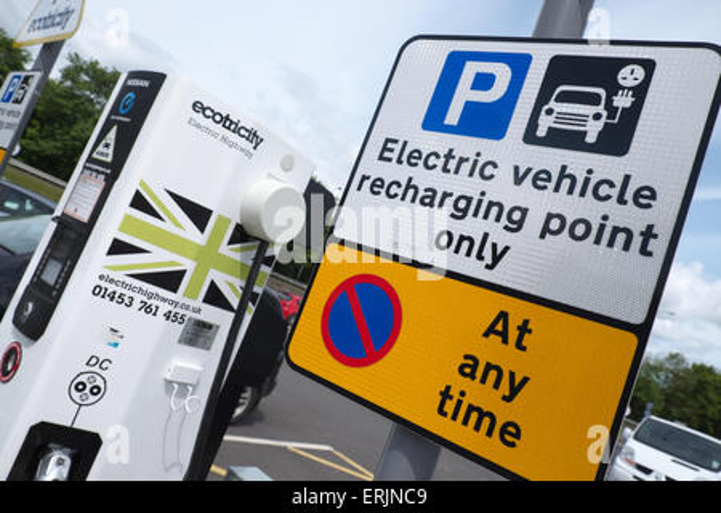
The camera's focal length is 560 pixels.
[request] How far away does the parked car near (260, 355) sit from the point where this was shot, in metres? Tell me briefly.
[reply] 4.58 m or so.
